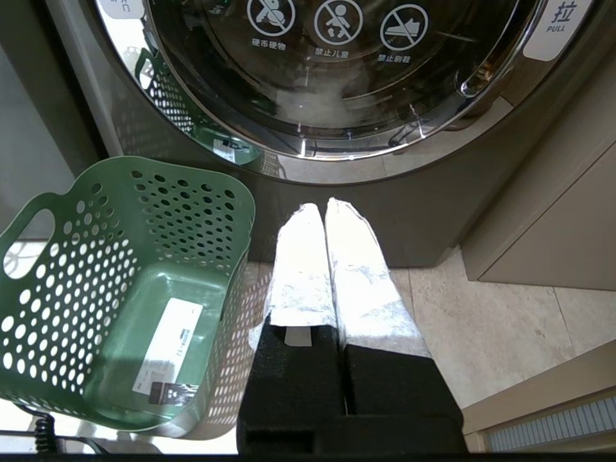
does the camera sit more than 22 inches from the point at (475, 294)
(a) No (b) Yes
b

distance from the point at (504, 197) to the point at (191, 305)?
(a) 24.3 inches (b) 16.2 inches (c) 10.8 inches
a

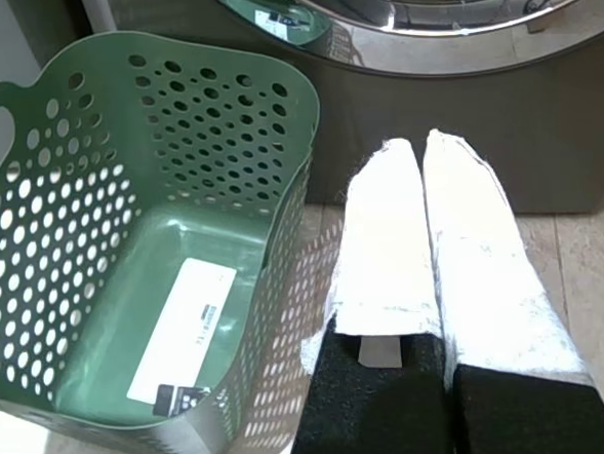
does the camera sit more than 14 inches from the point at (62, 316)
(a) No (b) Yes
b

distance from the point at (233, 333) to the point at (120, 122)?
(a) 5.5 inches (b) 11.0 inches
b

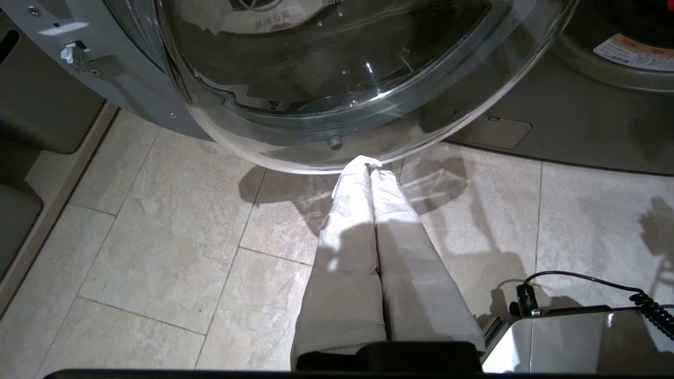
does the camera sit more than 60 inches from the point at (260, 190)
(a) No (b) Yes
a

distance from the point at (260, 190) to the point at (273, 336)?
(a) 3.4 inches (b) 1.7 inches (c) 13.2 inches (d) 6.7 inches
c

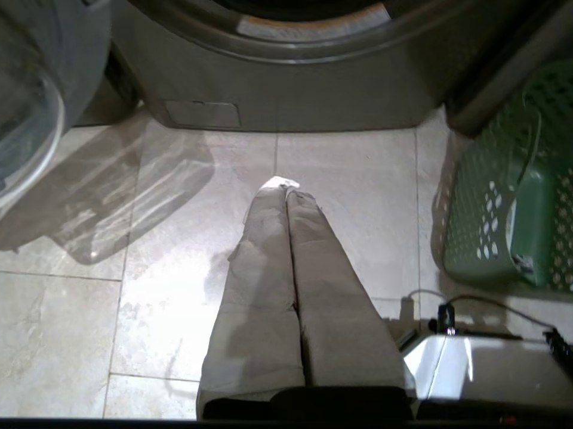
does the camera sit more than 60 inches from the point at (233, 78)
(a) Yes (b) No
b

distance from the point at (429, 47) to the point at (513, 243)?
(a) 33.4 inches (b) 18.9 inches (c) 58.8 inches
b

